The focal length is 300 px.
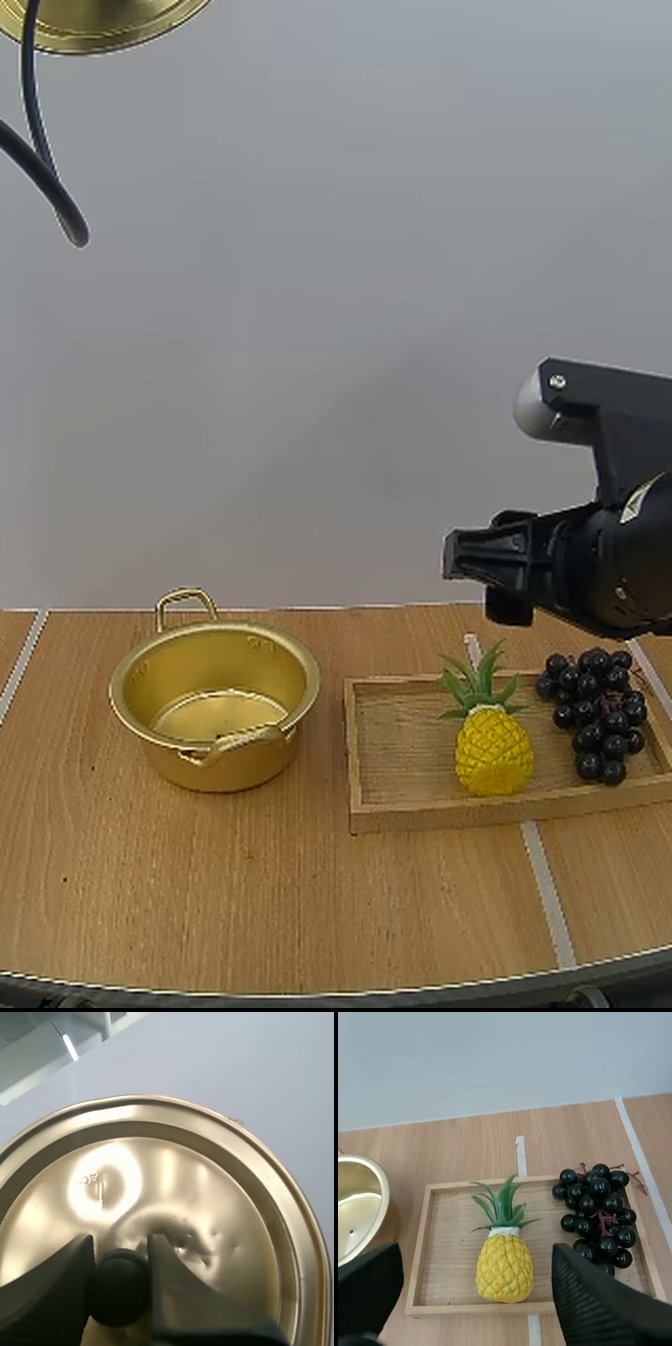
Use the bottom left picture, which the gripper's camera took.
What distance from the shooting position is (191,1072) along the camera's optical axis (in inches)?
10.24

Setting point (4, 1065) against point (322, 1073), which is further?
point (4, 1065)

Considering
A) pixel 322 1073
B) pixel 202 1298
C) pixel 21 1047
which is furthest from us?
pixel 21 1047

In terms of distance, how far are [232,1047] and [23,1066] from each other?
0.89m

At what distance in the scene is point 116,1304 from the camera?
111 millimetres

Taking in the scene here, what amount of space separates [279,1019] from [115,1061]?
0.510ft

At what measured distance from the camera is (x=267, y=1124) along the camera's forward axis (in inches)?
9.78

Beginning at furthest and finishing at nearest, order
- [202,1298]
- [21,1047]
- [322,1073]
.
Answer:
[21,1047], [322,1073], [202,1298]

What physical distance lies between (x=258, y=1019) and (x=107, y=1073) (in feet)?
0.48

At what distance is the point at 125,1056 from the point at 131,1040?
0.059 ft

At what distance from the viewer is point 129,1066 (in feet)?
0.86

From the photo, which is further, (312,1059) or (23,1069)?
(23,1069)

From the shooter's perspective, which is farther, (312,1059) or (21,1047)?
(21,1047)

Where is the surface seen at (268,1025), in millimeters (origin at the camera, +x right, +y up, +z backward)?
(92, 140, -271)

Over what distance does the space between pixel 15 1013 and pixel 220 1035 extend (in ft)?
2.70

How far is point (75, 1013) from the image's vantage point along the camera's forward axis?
2.848 ft

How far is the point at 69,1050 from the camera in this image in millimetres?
928

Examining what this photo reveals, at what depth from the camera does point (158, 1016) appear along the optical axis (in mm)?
272

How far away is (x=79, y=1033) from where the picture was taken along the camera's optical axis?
0.92 meters

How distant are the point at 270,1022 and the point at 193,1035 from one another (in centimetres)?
7.2

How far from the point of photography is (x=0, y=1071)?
92.9 centimetres

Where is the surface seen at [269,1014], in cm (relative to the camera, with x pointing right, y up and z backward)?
(9.4, 15.2, -27.4)

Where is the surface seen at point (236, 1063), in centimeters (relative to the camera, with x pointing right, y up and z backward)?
(6.1, 10.2, -26.2)
